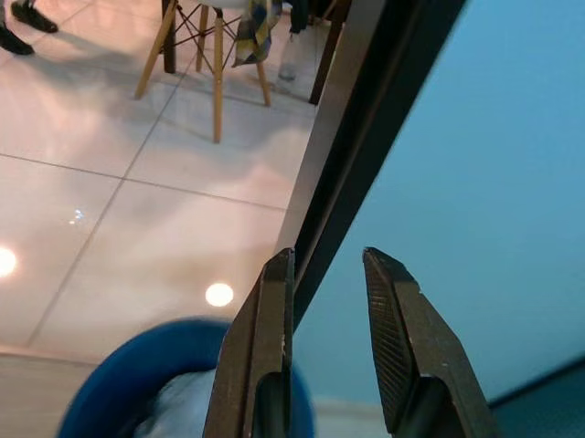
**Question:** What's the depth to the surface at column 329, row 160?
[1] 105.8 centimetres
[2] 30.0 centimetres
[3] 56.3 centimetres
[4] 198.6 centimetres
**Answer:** 2

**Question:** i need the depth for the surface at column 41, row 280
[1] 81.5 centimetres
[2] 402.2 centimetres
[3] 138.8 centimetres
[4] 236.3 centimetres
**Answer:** 1

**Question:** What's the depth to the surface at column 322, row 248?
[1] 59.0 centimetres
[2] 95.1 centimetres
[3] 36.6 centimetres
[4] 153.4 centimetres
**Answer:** 3

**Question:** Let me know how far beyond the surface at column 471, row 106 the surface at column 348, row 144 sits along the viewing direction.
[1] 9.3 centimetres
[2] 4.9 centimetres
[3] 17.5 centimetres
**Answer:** 2

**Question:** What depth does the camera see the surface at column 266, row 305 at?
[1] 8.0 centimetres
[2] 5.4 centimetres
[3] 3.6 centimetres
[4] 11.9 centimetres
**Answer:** 1

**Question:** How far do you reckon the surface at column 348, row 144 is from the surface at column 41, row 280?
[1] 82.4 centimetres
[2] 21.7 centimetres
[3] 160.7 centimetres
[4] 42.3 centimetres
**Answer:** 1

